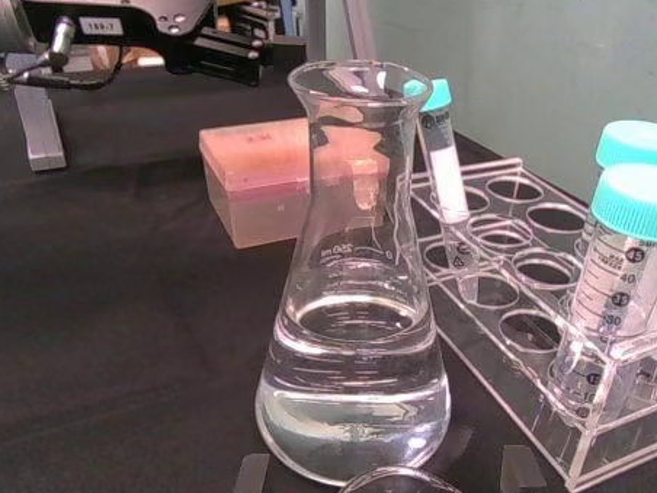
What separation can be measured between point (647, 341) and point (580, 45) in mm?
770

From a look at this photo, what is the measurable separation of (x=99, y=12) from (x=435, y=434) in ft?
0.89

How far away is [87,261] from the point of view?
1.204 ft

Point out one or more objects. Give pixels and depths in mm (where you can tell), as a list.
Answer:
- conical flask (353, 343): 205 mm
- clear tube rack (608, 352)

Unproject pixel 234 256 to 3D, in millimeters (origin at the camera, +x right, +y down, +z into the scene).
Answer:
(-60, 7, 372)

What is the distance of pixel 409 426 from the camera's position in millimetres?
214

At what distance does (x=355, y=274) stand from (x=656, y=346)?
10.8 centimetres

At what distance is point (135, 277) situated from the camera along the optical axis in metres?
0.35

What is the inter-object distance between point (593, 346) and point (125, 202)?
348 mm

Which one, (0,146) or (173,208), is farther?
(0,146)

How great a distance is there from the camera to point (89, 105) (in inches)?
24.40

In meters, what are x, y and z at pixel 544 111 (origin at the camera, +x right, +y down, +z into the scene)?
(0.357, -0.223, 0.932)

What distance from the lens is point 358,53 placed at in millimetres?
579

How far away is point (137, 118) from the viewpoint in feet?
1.93

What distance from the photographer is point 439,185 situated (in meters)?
0.29

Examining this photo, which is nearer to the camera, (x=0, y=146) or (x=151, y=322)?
(x=151, y=322)

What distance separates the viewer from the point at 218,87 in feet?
2.24

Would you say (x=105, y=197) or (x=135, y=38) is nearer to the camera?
(x=135, y=38)
